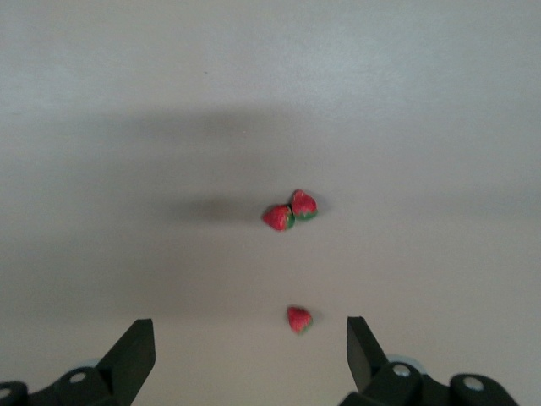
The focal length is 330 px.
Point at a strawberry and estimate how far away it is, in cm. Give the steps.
Pixel: (299, 316)
Edges: (300, 307), (300, 333)
Size in pixels = 333 − 307 = 26 px
Physical size ≈ 3.4 cm
Distance from the camera = focal length × physical size ÷ size in pixels = 330 × 3.4 ÷ 26 = 43.2 cm
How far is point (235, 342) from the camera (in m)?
0.48
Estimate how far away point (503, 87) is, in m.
0.35
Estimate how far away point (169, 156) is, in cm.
39.8
